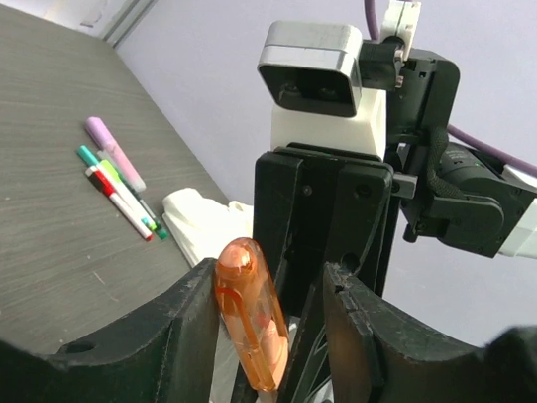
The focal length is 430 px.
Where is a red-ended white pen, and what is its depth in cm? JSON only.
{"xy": [95, 176], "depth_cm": 50.3}
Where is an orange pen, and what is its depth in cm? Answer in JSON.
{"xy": [245, 288], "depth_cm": 13.3}
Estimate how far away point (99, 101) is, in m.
0.64
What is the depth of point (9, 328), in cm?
32.2
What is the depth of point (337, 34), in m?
0.17
